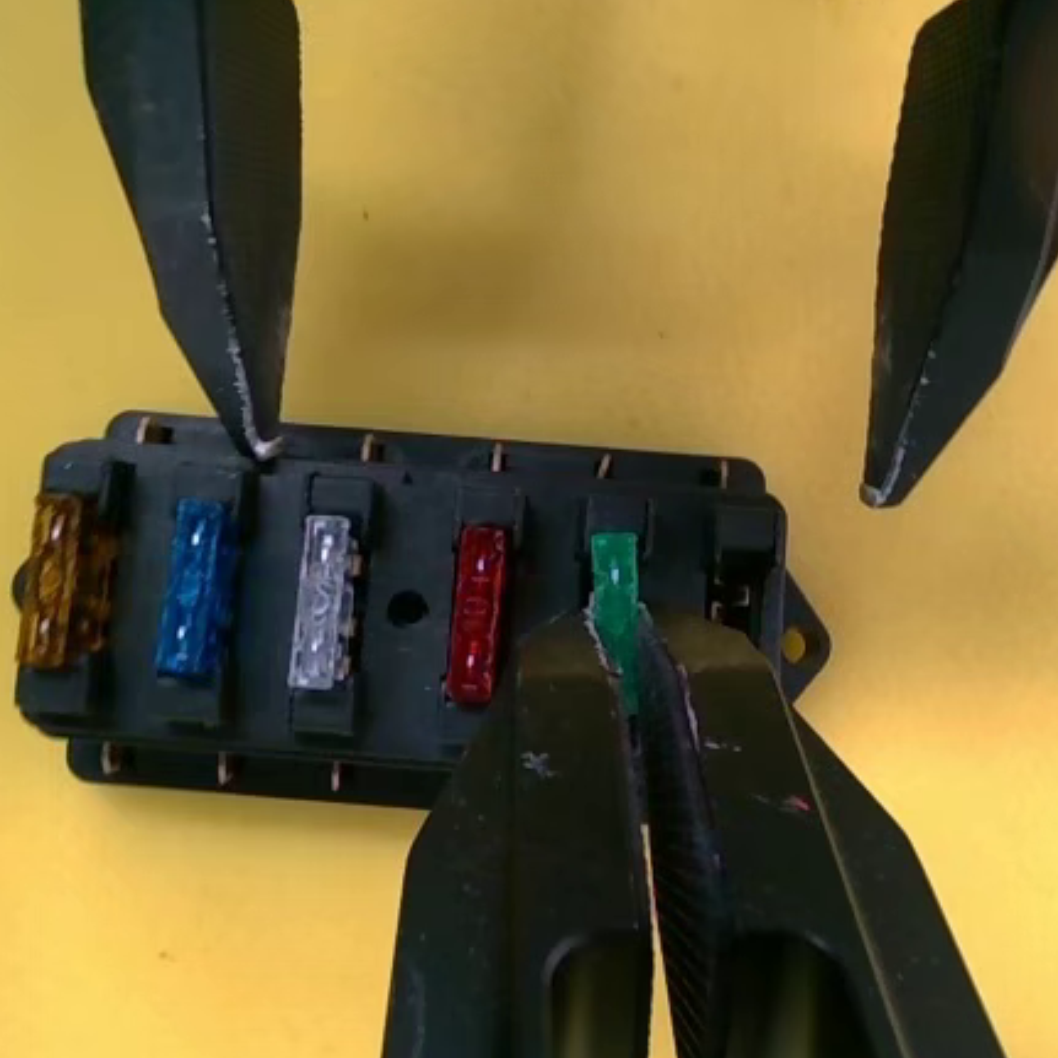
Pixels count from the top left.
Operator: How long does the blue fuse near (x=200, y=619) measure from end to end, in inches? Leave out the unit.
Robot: 0.8
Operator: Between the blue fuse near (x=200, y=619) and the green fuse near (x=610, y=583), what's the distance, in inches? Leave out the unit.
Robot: 1.9
